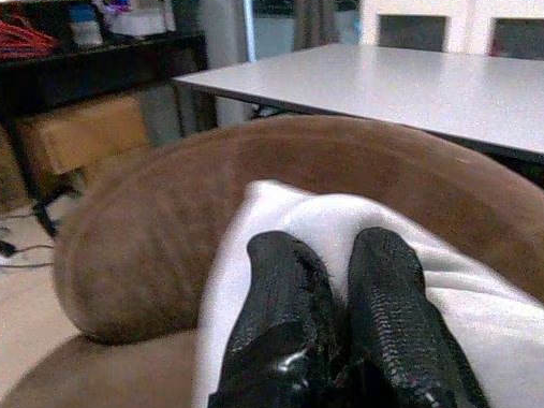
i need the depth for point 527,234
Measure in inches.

Point 527,234 sits about 17.8 inches away.

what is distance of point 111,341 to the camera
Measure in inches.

Its depth is about 30.1 inches.

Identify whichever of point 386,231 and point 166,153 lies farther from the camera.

Point 166,153 is further.

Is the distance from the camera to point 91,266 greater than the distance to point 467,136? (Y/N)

Y

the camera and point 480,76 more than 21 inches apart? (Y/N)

Y

